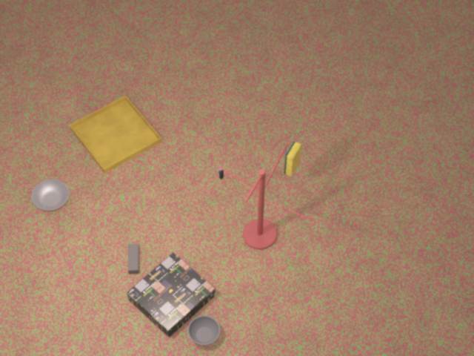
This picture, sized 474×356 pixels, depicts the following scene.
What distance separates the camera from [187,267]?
2.82 m

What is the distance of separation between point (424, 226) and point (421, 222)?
1.8cm

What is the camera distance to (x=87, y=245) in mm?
2923

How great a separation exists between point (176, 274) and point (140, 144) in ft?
1.81

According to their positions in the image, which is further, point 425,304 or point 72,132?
point 72,132

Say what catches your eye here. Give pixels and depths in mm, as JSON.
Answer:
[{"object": "tray", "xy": [115, 133], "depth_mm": 3173}]

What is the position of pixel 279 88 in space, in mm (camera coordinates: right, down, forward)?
(152, -318, 3292)

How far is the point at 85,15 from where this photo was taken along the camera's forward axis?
11.478 feet

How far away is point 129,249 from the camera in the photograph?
9.464 feet

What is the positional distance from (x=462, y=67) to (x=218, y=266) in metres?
1.20

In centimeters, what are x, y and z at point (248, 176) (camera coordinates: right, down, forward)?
(3.8, -0.4, 307.3)

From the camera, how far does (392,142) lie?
315.4 centimetres

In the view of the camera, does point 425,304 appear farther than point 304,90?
No

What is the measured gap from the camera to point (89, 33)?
3.45 m

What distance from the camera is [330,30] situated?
3454 millimetres

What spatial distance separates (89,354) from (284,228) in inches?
28.73

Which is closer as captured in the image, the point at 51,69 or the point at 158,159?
the point at 158,159

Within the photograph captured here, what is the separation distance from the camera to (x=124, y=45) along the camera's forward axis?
3.41 m
